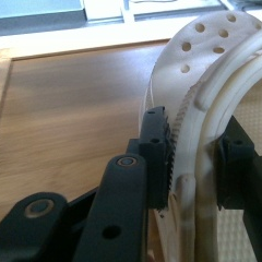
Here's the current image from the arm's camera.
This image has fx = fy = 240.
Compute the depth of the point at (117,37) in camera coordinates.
Approximately 27.9 centimetres
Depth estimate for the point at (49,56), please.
Approximately 26.9 centimetres
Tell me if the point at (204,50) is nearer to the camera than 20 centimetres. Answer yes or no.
Yes
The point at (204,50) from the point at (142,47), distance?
Approximately 14.7 centimetres
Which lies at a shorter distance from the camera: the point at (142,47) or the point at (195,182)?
The point at (195,182)
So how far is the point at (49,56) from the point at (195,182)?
Approximately 23.9 centimetres
